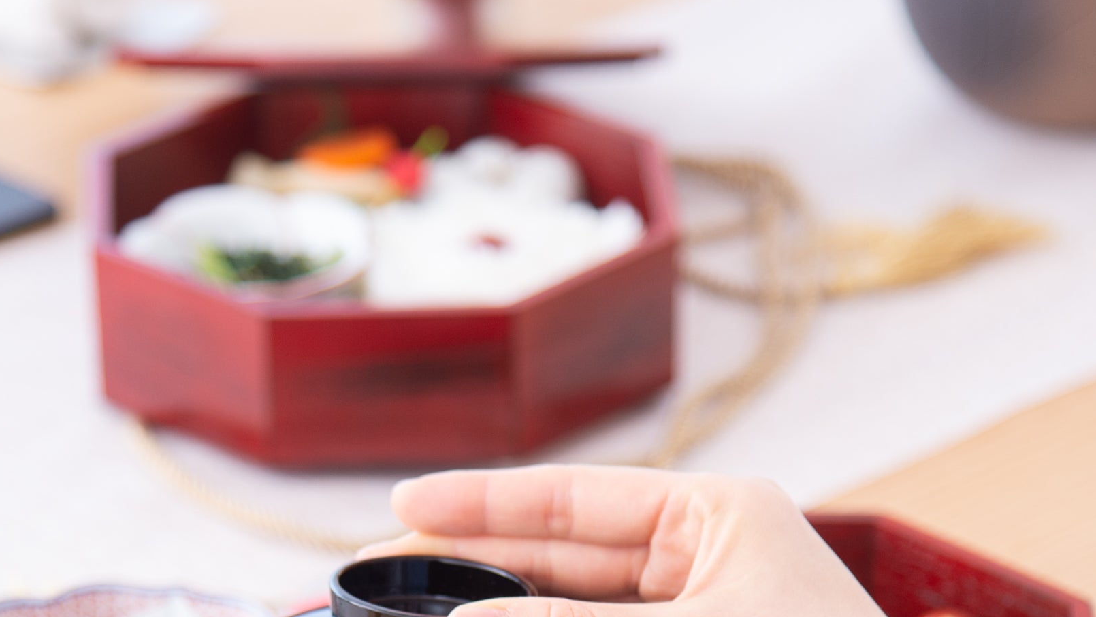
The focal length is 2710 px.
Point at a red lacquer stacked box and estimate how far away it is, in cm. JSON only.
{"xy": [361, 345], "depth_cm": 83.6}
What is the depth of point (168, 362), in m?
0.869
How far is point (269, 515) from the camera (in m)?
0.839
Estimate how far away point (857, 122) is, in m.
1.116
